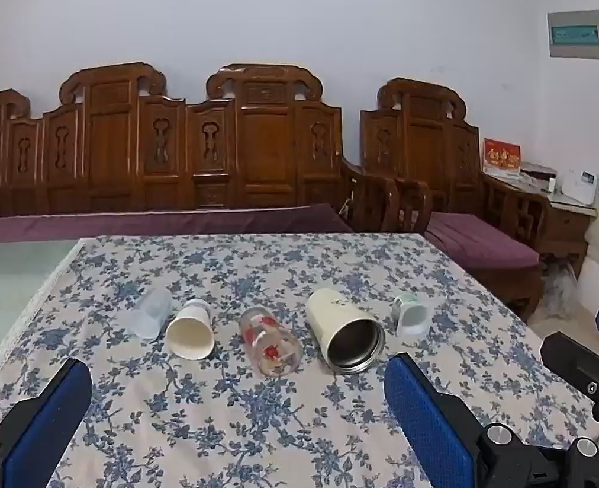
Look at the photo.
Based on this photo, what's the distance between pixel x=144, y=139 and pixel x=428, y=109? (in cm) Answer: 138.6 cm
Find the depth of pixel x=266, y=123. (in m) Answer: 1.564 m
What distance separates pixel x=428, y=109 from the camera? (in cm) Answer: 169.2 cm
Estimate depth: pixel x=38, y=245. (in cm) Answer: 80.4 cm
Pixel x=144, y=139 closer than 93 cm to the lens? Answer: no
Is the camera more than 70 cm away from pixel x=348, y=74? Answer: yes
